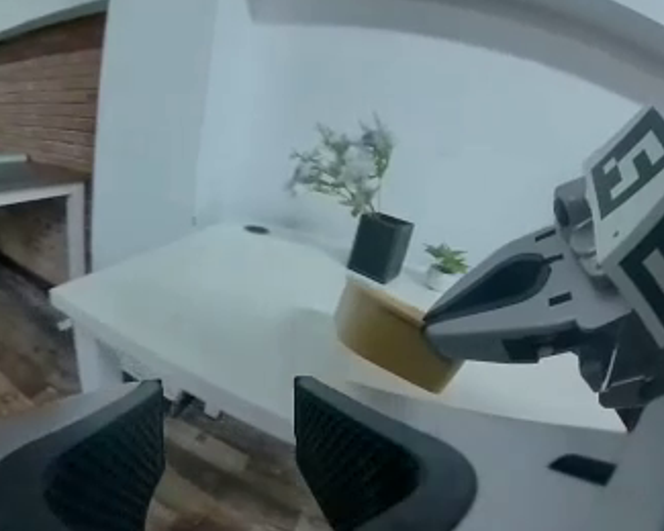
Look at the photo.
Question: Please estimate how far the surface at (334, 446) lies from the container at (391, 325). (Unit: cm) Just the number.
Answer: 17

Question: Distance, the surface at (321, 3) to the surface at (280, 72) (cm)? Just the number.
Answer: 23

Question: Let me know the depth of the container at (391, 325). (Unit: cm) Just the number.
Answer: 24

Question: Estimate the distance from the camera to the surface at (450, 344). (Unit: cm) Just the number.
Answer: 21

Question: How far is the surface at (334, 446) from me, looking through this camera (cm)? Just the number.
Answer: 8

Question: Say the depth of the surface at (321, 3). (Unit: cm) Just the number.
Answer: 69

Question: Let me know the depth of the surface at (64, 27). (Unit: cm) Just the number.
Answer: 76

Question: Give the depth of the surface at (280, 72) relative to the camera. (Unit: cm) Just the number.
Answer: 77

